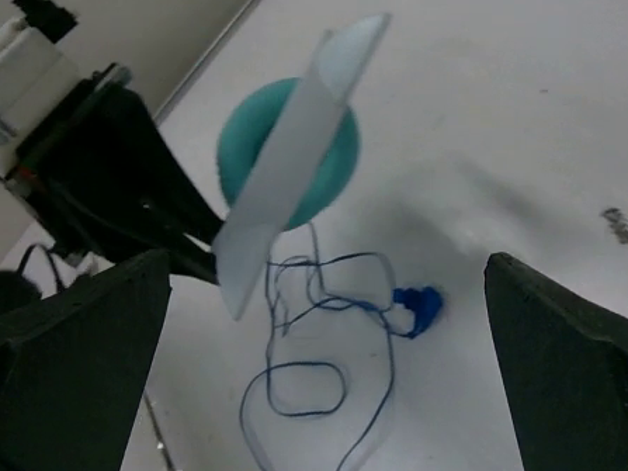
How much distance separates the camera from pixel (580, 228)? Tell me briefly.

Along the camera's viewing axis, pixel (580, 228) is 35.7 cm out.

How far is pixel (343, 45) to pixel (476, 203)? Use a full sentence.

The vector from pixel (343, 45) to pixel (476, 203) has a length of 19.0 cm.

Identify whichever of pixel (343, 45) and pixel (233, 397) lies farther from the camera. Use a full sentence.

In terms of distance to the camera, between pixel (343, 45) and pixel (233, 397) the larger belongs to pixel (233, 397).

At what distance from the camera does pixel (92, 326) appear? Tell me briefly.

Pixel (92, 326) has a depth from the camera of 10.9 cm.

